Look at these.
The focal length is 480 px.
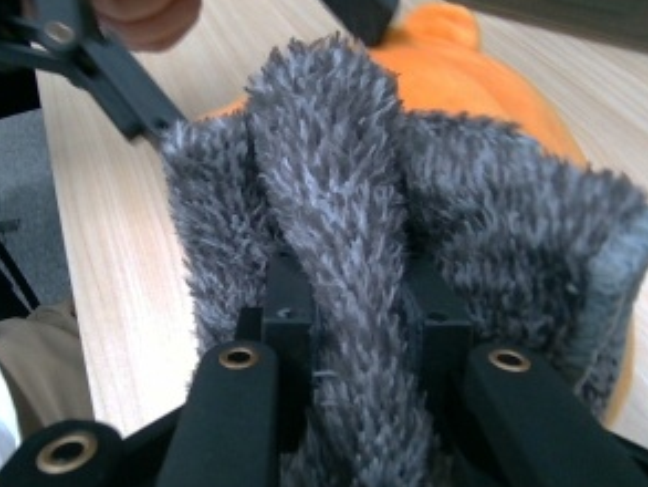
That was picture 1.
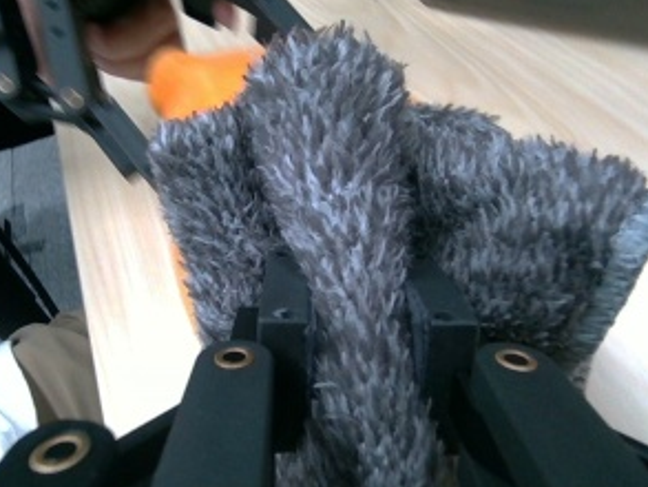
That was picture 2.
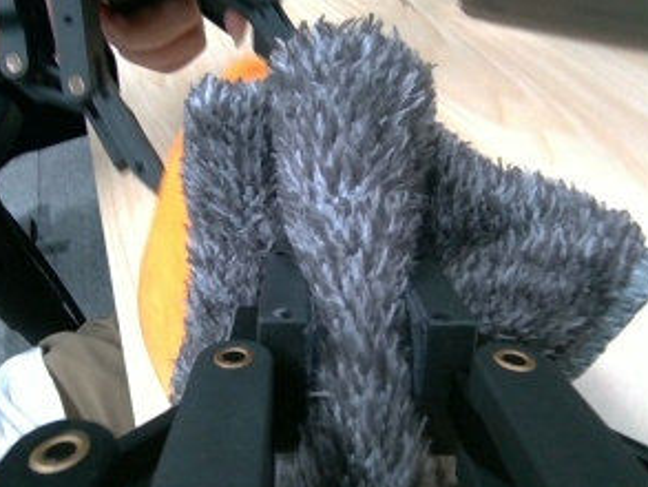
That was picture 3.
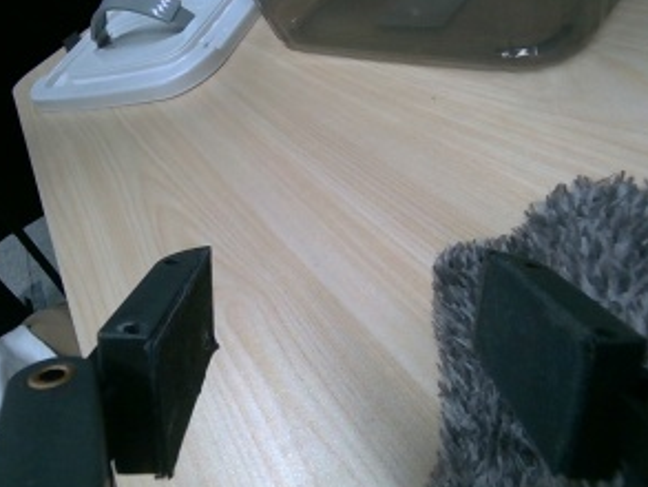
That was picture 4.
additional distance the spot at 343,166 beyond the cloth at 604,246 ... 0.104 meters
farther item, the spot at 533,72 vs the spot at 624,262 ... The spot at 533,72
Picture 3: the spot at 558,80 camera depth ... 0.281 meters
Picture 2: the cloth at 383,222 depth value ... 0.081 meters
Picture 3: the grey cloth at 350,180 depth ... 0.079 meters
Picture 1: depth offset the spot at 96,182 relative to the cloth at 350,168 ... 0.202 meters
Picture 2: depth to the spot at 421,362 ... 0.076 meters
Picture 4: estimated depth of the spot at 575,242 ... 0.117 meters
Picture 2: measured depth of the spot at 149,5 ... 0.207 meters
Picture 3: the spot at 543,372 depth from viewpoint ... 0.068 meters
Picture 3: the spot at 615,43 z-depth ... 0.289 meters
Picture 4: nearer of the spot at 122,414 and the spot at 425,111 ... The spot at 122,414
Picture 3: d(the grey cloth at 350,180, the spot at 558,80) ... 0.254 meters
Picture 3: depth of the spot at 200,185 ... 0.087 meters
